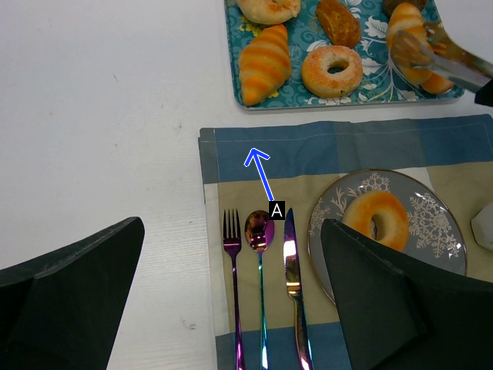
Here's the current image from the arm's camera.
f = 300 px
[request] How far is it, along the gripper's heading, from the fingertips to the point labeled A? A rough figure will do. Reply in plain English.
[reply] Along the gripper's pointing direction, the point labeled A lies ahead of the fingertips by 239 mm.
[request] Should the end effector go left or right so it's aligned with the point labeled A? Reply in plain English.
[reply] With respect to the fingers, the point labeled A is located on the right.
